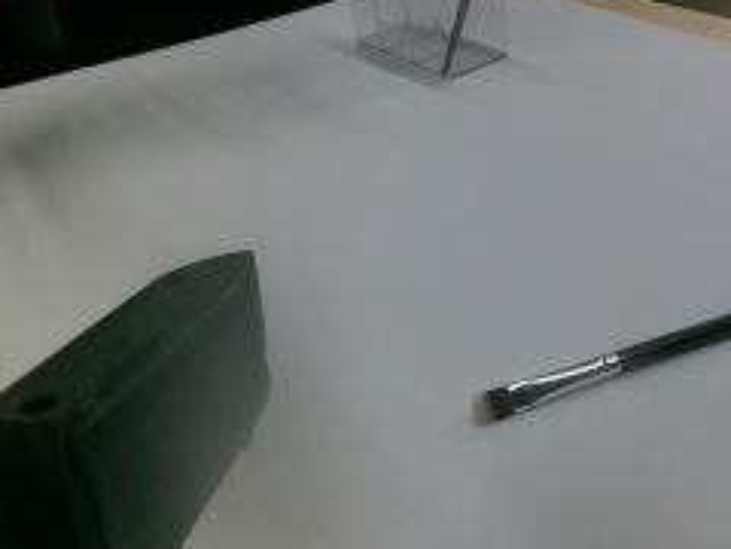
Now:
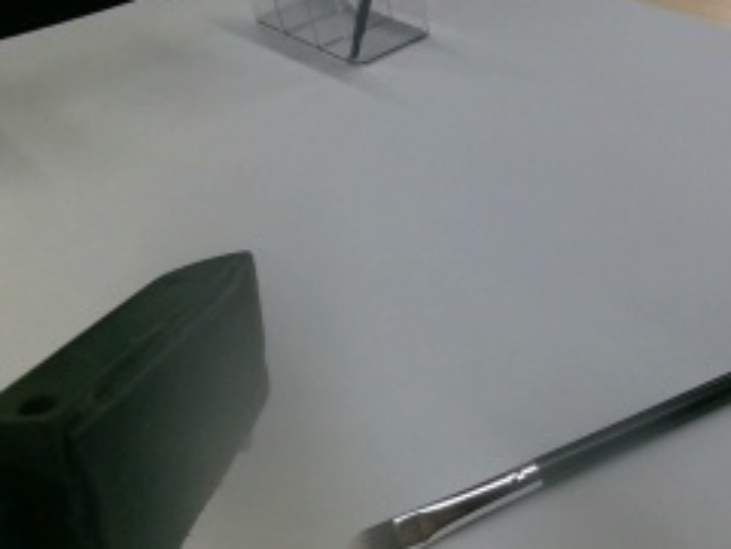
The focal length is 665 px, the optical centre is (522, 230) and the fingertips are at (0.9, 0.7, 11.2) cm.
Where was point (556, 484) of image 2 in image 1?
[631, 371]
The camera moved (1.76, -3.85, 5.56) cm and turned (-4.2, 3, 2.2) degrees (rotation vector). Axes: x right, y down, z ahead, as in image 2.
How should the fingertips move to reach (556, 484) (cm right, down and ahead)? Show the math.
In image 1: (631, 371)
Lens distortion: small
With the camera's turn undone = (631, 371) rotated by (4.2, -3, -2.2) degrees = (599, 316)
Parallax in y = 316 - 484 = -168 px
Pixels from centre = 316 - 230 = 86 px
Depth = (focal length × move down - pixels from centre × move ahead) / parallax = (665 × (-3.85) - 86 × 5.56) / (-168) = (-2560.25 - 478.16) / (-168) = -3038.41 / (-168) = 18.1 cm
Right of the camera = (x - centre x) × depth / focal length = (556 - 522) × 18.1 / 665 = 0.9 cm
Down from the camera = (y - centre y) × depth / focal length = (484 - 230) × 18.1 / 665 = 6.9 cm
Offset = (right, down, depth) - fingertips = (0.9, 6.9, 18.1) - (0.9, 0.7, 11.2) = (0.0, 6.2, 6.9) cm
Between the fingers? no
